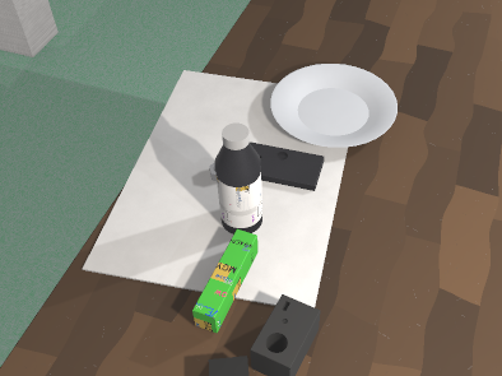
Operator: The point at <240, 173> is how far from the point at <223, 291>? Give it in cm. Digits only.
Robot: 13.2
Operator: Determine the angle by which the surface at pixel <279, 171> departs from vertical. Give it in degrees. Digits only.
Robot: 89
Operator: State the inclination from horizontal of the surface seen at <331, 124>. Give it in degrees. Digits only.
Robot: 0
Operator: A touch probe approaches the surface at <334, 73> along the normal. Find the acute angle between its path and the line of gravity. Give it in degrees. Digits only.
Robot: 24
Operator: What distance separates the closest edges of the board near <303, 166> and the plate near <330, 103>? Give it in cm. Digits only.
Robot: 1.3
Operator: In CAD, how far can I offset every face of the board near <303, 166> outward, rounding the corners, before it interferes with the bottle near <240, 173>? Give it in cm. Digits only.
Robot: 4.4
